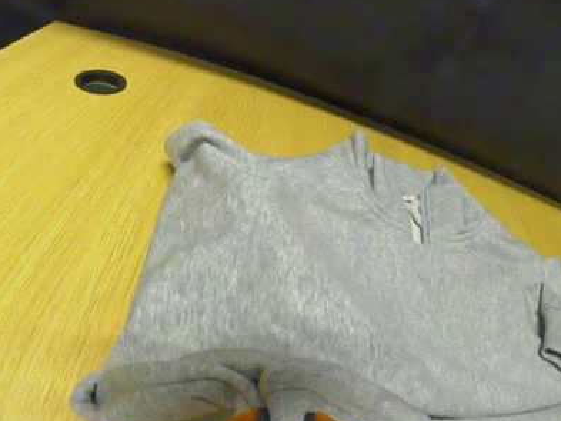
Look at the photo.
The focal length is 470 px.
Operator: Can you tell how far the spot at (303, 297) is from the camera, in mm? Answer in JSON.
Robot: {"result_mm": 229}
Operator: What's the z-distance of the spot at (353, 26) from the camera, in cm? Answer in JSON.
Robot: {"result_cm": 46}
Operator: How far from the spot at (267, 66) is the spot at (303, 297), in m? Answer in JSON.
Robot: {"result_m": 0.37}
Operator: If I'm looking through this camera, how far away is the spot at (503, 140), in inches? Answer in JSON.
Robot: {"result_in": 21}
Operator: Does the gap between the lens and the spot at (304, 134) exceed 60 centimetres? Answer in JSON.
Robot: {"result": false}
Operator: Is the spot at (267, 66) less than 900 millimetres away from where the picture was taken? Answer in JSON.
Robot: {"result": true}
